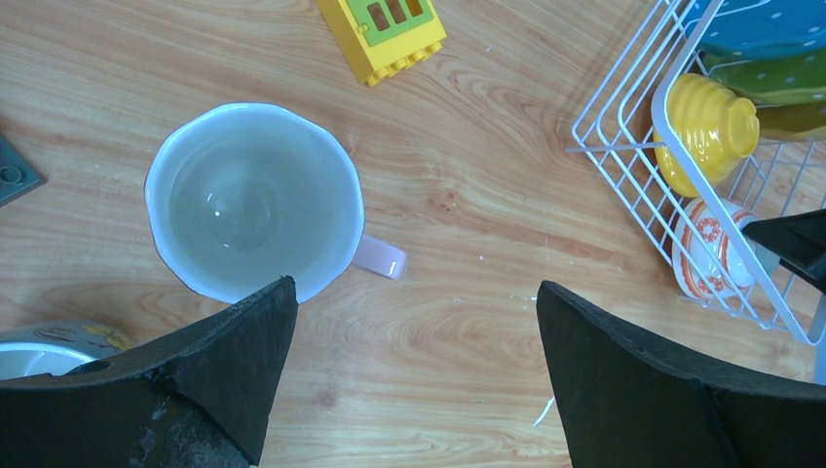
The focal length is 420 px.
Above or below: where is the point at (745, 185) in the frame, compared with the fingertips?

above

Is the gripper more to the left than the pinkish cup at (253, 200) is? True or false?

false

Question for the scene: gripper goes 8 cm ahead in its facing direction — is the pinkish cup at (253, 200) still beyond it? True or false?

true

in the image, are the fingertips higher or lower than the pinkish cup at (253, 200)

lower

